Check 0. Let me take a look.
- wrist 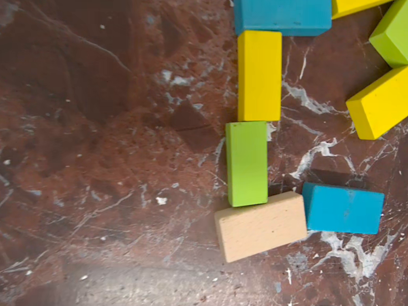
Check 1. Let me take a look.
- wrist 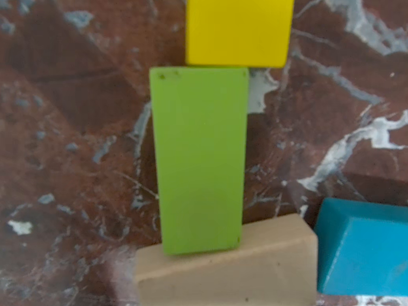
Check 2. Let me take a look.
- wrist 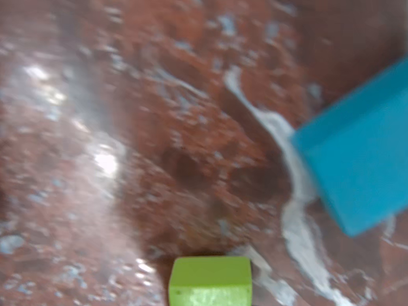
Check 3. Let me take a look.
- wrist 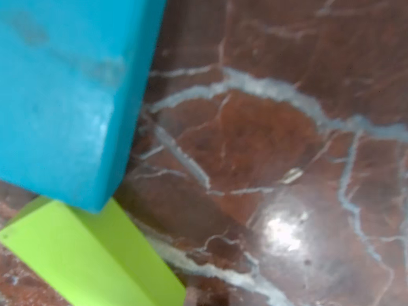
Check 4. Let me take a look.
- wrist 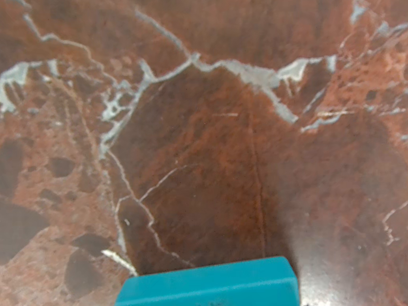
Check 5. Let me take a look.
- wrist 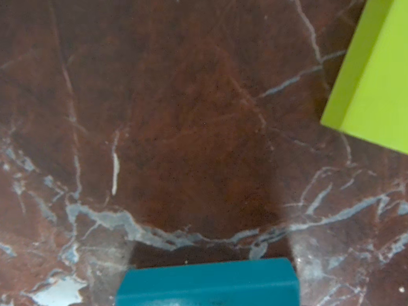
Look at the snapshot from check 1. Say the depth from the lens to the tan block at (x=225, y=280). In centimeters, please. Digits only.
8.4
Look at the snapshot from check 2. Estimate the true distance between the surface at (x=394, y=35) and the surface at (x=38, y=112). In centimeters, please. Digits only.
9.3
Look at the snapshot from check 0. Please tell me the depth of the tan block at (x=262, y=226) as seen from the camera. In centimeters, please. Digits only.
17.2
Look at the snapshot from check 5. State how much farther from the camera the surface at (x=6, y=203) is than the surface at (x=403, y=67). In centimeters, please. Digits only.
2.6
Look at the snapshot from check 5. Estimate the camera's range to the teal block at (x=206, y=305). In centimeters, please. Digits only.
8.2
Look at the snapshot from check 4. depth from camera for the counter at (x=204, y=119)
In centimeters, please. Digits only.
9.0
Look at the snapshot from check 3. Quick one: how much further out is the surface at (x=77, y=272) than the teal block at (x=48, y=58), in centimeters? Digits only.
2.5
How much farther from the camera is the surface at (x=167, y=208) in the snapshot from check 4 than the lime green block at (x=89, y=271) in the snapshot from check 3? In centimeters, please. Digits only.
2.5
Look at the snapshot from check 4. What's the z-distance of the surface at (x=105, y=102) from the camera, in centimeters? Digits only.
9.0
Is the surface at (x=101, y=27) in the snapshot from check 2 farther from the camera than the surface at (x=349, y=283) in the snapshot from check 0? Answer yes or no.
No.
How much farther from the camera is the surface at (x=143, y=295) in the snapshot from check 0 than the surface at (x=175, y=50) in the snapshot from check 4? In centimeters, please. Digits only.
8.4
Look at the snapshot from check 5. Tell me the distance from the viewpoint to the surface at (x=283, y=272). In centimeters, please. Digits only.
8.4
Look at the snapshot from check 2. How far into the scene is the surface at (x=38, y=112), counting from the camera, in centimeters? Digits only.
7.1
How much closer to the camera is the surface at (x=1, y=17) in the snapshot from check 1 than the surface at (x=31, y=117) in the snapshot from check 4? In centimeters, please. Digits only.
2.3
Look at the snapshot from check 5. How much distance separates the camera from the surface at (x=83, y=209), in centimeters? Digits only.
9.2
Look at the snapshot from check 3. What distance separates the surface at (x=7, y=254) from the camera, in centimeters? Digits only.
8.9
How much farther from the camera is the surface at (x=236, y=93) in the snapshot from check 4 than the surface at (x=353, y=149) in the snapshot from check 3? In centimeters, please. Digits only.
2.8
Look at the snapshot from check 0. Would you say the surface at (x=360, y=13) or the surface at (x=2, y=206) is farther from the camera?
surface at (x=360, y=13)
